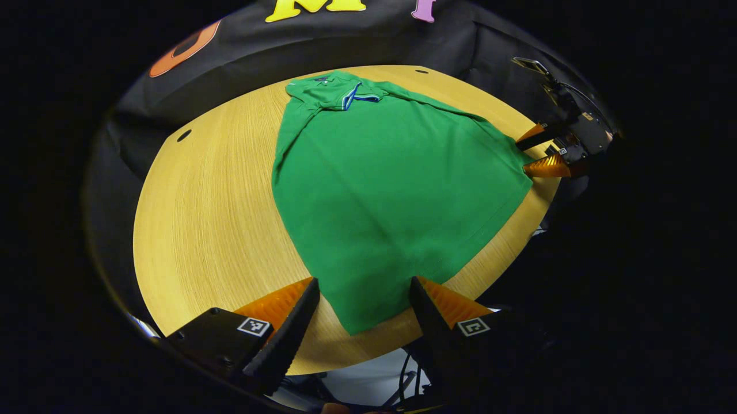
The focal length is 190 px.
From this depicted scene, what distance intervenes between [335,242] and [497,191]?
0.21 metres

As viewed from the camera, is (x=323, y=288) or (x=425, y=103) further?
(x=425, y=103)

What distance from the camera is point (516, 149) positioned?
24.6cm

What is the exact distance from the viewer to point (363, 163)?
8.49 inches

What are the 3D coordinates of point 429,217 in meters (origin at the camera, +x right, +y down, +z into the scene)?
(0.063, 0.008, 0.182)

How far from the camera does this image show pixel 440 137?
24.3cm

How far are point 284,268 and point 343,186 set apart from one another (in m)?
0.12

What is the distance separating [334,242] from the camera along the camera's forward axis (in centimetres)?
16.8

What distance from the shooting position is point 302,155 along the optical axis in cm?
22.0

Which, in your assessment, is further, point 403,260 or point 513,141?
point 513,141

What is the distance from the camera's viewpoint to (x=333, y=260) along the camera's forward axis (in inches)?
6.27

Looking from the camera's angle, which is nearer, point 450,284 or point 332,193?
point 450,284

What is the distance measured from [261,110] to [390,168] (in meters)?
0.34

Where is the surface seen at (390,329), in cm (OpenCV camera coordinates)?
(2.0, 12.0, 12.9)

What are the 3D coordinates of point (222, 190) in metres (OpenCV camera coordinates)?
(-0.201, -0.032, 0.196)

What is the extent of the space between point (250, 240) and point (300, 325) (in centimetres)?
12.4

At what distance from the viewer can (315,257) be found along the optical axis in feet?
0.53

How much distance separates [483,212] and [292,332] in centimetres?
22.2

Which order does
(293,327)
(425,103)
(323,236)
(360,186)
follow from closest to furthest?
(293,327) < (323,236) < (360,186) < (425,103)

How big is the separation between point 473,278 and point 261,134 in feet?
1.25

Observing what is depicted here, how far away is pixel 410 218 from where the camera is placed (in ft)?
0.59

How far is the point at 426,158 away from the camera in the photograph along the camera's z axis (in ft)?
0.73

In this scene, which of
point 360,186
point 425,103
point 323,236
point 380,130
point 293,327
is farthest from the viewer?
point 425,103
